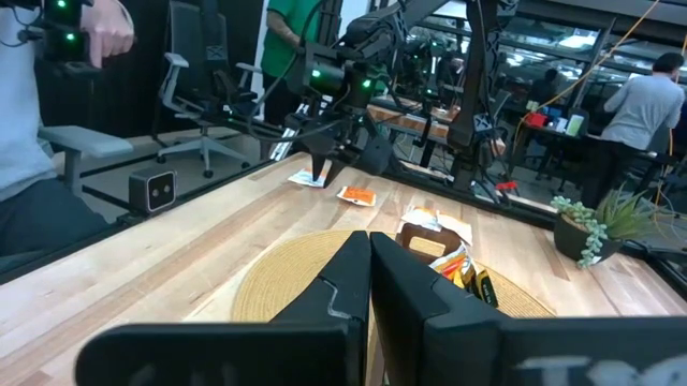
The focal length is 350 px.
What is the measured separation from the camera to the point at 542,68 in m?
4.009

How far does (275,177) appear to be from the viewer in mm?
641

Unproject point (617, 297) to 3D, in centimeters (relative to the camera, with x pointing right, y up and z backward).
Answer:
(39.5, -14.9, -49.7)

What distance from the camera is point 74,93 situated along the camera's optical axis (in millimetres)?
2372

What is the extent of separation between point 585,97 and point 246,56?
375.9 centimetres

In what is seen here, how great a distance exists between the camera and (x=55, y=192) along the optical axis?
0.608 m

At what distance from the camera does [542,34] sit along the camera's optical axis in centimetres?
395.3

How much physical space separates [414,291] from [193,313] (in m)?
0.287

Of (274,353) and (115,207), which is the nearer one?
(274,353)

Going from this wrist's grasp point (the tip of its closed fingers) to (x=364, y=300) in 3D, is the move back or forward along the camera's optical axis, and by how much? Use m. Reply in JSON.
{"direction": "back", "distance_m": 0.044}

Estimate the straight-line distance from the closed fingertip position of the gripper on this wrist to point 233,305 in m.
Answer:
0.254

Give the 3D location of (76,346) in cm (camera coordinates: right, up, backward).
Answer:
(-19.4, -11.1, -25.1)

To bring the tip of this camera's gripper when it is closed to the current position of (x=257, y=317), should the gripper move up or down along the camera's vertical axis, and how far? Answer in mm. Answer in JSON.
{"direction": "down", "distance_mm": 93}

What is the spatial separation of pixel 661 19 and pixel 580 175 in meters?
1.840

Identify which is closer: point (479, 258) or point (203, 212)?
point (203, 212)

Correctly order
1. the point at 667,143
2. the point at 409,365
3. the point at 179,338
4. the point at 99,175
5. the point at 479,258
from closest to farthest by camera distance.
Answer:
the point at 179,338, the point at 409,365, the point at 479,258, the point at 99,175, the point at 667,143

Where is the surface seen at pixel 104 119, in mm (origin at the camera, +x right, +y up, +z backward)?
(-1799, 561, -2609)

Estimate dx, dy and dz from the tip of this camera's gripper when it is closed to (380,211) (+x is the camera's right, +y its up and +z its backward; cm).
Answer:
(5.3, -1.2, -48.9)

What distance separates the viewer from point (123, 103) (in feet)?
8.827

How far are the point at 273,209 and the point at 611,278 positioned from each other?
0.546m

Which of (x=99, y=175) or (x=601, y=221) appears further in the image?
(x=99, y=175)

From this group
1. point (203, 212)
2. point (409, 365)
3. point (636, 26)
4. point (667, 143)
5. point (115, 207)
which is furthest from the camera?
point (636, 26)

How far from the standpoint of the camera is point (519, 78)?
4.077m

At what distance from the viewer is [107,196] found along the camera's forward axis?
220.5 centimetres

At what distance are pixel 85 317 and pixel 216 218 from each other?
0.660 feet

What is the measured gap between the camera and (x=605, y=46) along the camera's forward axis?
12.498 feet

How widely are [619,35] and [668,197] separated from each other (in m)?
1.795
